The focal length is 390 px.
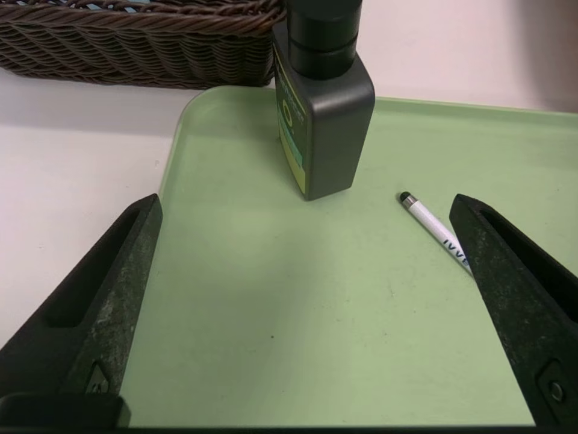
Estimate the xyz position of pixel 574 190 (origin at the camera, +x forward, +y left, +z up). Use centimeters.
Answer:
(28.0, -20.0, 1.9)

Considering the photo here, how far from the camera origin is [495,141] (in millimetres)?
295

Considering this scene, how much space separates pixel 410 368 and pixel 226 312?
0.115 meters

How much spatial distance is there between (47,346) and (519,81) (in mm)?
367

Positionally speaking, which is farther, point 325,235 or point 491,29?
point 491,29

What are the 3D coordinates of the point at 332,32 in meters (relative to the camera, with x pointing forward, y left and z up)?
(0.162, -0.018, 0.077)

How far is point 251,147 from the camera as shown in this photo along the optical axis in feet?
0.960

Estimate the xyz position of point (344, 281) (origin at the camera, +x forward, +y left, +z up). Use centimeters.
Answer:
(25.2, -3.6, -4.1)

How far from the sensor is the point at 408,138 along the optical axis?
29.6 cm

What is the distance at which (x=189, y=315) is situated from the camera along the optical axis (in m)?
0.243

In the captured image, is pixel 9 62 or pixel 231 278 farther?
pixel 9 62

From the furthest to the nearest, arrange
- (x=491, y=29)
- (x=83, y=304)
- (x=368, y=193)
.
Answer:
(x=491, y=29) > (x=368, y=193) > (x=83, y=304)

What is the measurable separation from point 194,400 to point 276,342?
0.058 m

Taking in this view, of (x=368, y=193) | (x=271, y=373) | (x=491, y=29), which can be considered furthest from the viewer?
(x=491, y=29)

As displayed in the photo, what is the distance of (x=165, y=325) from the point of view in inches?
9.46

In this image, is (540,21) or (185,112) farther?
(540,21)

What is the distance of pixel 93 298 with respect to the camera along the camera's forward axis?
0.081 m

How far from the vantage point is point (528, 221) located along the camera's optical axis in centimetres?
27.0

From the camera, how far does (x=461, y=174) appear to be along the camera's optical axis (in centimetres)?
28.4

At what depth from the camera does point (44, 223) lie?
270mm

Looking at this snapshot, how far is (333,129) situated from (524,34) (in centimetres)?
25.8

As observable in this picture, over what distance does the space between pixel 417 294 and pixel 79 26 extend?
0.260m

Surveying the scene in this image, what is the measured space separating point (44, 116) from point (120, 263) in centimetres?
28.7
